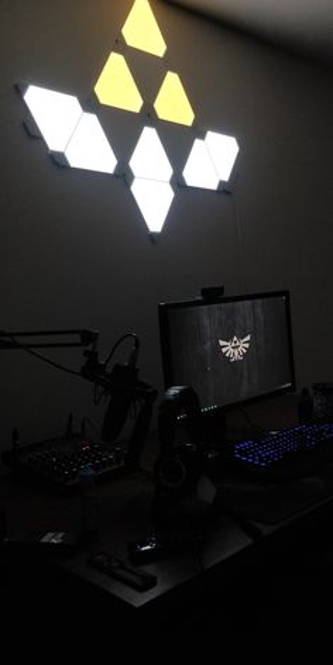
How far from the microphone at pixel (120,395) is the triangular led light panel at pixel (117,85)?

4.0 feet

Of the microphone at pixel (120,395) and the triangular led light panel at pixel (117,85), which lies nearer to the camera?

the microphone

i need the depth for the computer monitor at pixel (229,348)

9.1 feet

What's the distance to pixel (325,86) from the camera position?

13.1 feet

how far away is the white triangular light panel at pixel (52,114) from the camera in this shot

9.2 feet

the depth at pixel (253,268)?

11.6 feet

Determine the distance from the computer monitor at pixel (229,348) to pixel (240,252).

2.6 feet

